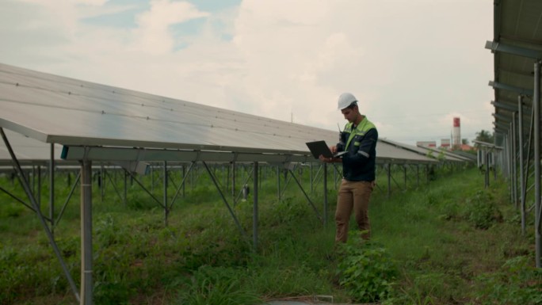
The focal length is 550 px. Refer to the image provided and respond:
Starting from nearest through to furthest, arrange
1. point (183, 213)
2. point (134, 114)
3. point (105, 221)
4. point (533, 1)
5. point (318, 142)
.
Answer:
1. point (533, 1)
2. point (318, 142)
3. point (134, 114)
4. point (105, 221)
5. point (183, 213)

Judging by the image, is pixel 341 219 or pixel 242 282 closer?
pixel 242 282

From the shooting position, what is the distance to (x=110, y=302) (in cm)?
441

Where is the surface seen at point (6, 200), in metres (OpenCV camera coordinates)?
(-5.77, 1.04, 11.94)

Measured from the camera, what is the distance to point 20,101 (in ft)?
15.2

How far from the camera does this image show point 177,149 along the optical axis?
5.20 meters

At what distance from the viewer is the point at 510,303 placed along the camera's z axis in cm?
414

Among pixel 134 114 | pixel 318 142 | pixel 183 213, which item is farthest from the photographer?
pixel 183 213

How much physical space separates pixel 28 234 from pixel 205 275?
5.92 meters

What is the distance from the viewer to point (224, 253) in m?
6.01

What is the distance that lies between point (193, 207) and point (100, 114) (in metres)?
7.14

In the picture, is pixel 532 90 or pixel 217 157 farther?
pixel 532 90

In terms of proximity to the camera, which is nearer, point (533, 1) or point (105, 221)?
point (533, 1)

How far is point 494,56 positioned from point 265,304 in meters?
4.08

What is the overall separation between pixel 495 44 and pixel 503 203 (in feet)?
23.8

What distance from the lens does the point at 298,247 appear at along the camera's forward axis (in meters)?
6.01

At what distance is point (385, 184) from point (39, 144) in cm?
1201

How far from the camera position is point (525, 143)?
47.6 ft

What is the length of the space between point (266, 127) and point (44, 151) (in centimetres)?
386

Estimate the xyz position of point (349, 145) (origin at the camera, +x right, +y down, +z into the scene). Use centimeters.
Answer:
(83, -7, 573)

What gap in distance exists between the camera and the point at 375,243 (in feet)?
17.7

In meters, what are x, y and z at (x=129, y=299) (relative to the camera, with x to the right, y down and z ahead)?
(-1.23, 1.28, 4.77)

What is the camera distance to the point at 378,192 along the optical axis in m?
14.8
